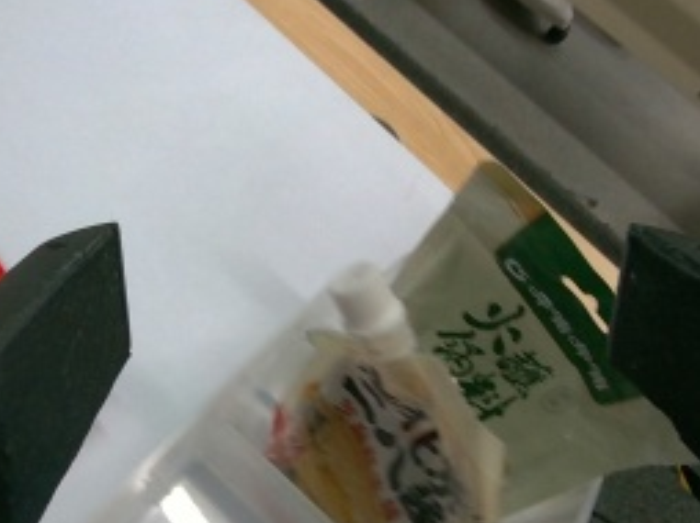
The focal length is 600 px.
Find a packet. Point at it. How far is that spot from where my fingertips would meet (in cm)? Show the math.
Where the fingertips would meet: at (365, 249), depth ≈ 11.2 cm
Packet: at (508, 298), depth ≈ 25.9 cm
Ahead = object depth − fingertip depth = 25.9 − 11.2 = 14.7 cm
Right of the fingertips ≈ 7.3 cm
Down from the fingertips ≈ 3.0 cm
Straight-line distance = √(ahead² + right² + down²) = √(14.7² + 7.3² + 3.0²) = 16.7 cm
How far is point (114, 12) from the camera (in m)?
0.430
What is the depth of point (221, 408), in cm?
30.5
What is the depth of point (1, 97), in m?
0.360
